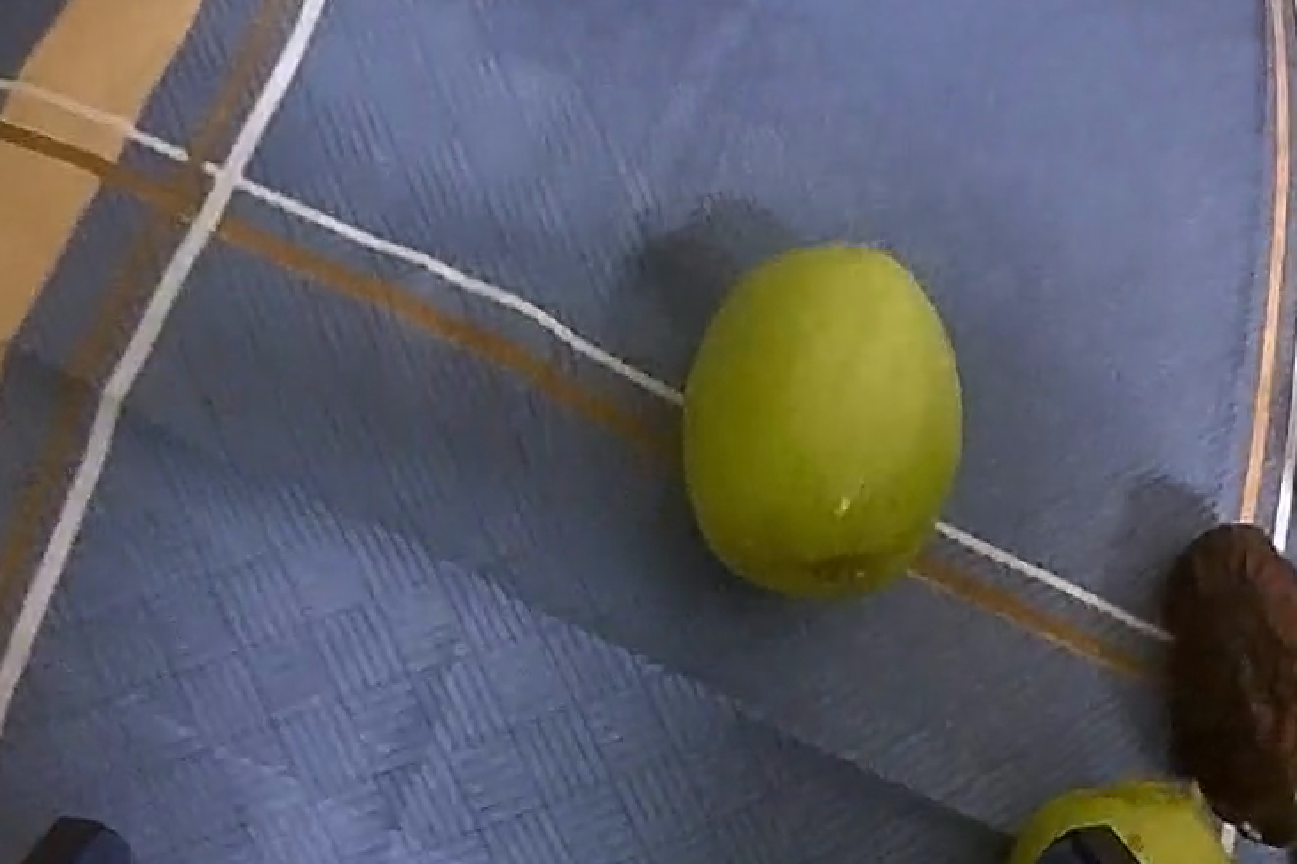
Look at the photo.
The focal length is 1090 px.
Query: To grasp the green fruit at column 820, row 385, what opening width is needed, in inches?
Result: 1.5
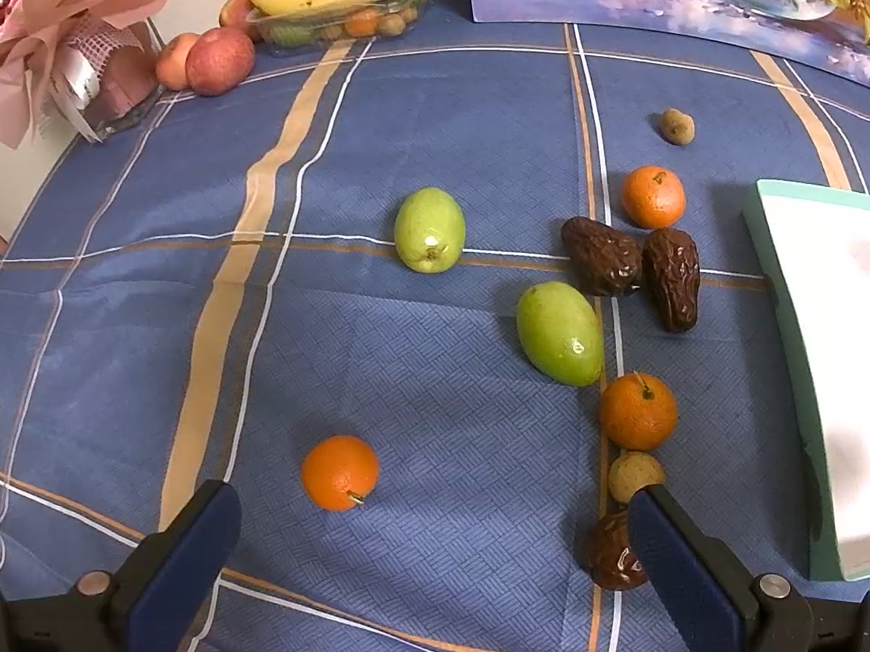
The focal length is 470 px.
Query: To grasp the orange at column 339, row 469, what opening width is needed, in inches?
Result: 1.2
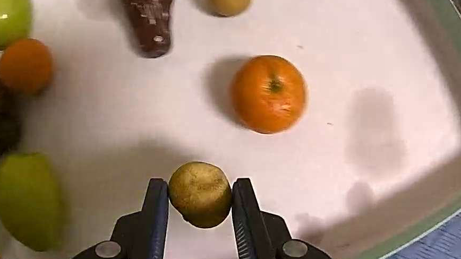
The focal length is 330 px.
Query: To grasp the small tan round fruit at column 198, row 189, what opening width is needed, in inches?
Result: 1.0
